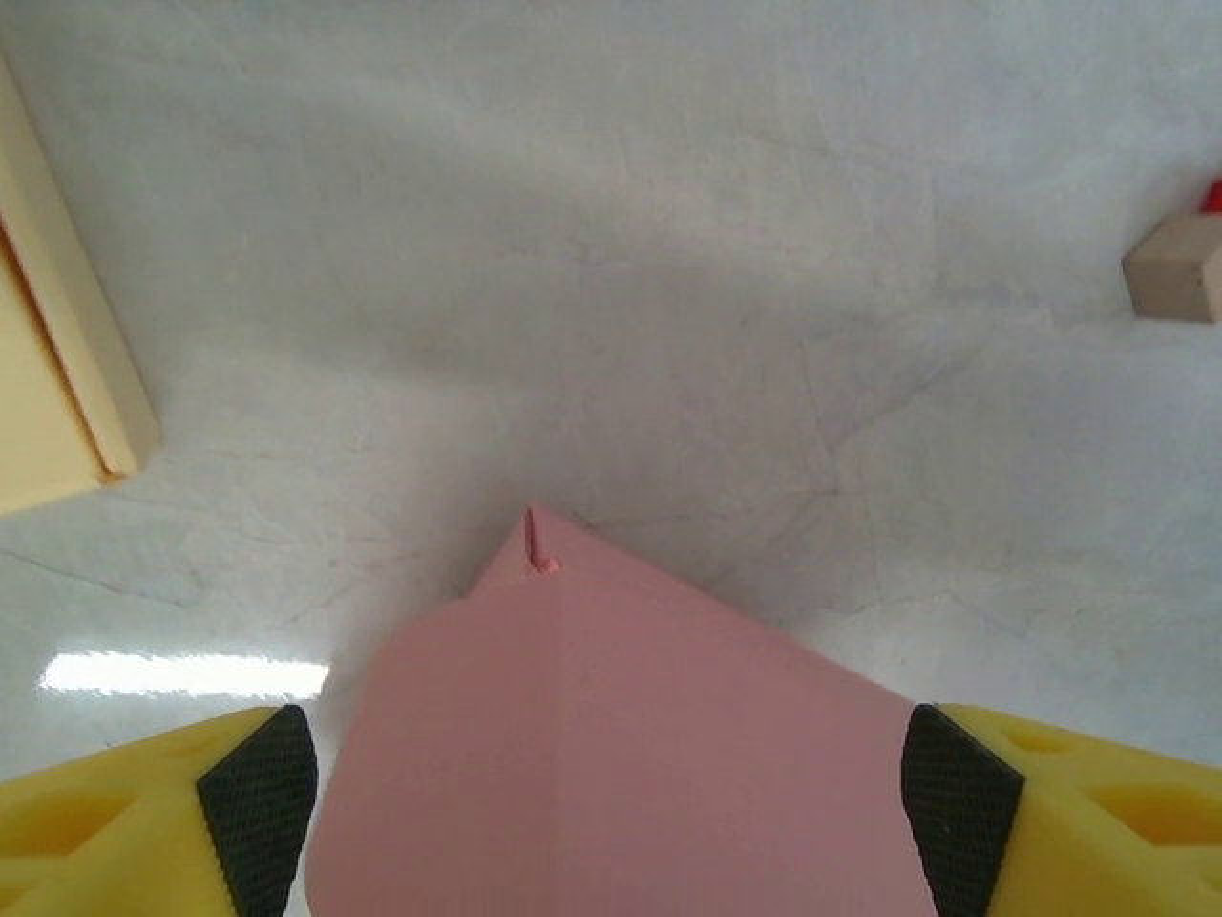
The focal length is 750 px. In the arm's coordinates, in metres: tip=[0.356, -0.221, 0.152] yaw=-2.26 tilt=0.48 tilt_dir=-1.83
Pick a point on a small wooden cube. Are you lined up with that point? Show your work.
Small wooden cube: at (1173, 268)
Where the gripper would land: (400, 478)
Offset right in the picture ≈ 0.288 m
Offset up in the picture ≈ 0.055 m
Picture right, in the arm's axes = (cos(yaw), sin(yaw)) = (cos(-2.26), sin(-2.26)) = (-0.636, -0.772)
Picture up, in the arm's axes = (-sin(yaw), cos(yaw)) = (0.772, -0.636)
Move = offset right × picture right + offset up × picture up = 0.288 × (-0.636, -0.772) + 0.055 × (0.772, -0.636) = (-0.141, -0.257) m
Goal = tip + move = (0.356, -0.221) + (-0.141, -0.257) = (0.215, -0.478) m
Distance to move = √((-0.141)² + (-0.257)²) = 0.293 m
Lined up (within 0.02 m)? 0.293 ≥ 0.02, so no
